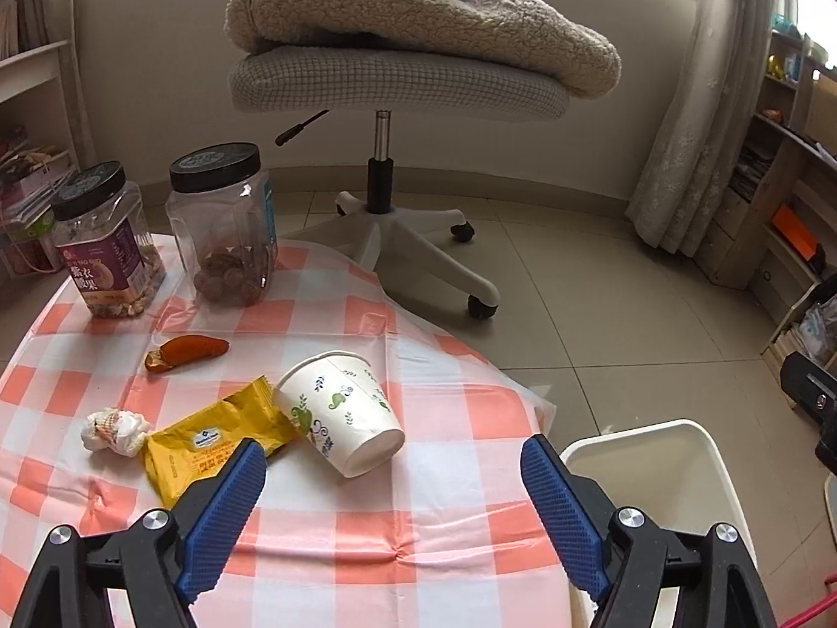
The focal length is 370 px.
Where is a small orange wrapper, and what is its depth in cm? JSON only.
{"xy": [186, 353], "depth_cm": 31.7}
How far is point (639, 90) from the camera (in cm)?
87.4
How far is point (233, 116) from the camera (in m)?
0.941
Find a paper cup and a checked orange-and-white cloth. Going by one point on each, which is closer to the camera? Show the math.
Paper cup: pixel (344, 414), depth ≈ 24.5 cm
Checked orange-and-white cloth: pixel (305, 556), depth ≈ 22.2 cm
Compare the depths: 22.2 < 24.5
Closer: checked orange-and-white cloth
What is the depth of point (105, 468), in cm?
23.9
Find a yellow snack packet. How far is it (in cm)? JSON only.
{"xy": [214, 441], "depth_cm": 26.6}
